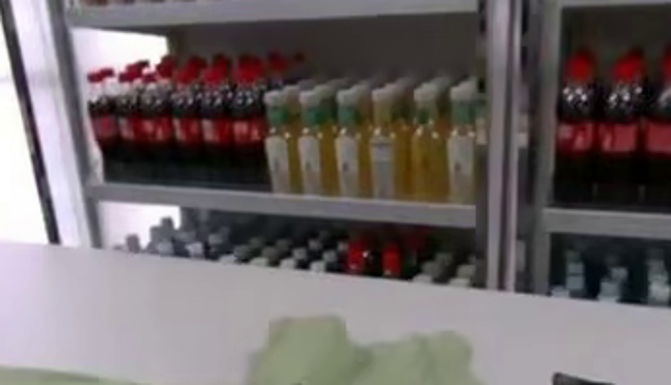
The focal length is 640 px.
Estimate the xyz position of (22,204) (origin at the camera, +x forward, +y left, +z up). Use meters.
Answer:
(2.596, 1.176, -0.053)

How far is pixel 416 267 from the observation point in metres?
1.240

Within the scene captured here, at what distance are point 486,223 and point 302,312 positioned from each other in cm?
52.7

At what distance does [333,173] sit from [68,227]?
1.588 metres

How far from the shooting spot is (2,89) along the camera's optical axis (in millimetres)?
2479

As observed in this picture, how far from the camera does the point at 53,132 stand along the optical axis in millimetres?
2393

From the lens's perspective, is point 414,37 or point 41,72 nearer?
point 414,37

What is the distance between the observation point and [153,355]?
51.6 cm

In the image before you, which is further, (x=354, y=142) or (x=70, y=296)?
(x=354, y=142)

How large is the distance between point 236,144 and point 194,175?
136 mm

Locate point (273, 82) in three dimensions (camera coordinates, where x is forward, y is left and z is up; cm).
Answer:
(135.2, 11.9, 21.9)

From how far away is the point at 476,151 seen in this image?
3.596ft

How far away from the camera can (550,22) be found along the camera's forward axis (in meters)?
1.001

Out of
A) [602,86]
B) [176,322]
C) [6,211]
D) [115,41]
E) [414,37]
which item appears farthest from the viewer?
[6,211]

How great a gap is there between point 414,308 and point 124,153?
1051 mm

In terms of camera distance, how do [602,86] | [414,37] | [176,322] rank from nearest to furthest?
[176,322] → [602,86] → [414,37]

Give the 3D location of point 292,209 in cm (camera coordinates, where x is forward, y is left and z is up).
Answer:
(124.3, 7.7, -3.5)

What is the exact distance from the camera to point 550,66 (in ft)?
3.341

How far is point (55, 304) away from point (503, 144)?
25.30 inches

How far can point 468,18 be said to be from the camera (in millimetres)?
1376

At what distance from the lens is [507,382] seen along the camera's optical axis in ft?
1.400

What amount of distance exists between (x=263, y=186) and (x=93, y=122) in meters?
0.422

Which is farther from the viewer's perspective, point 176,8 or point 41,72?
point 41,72
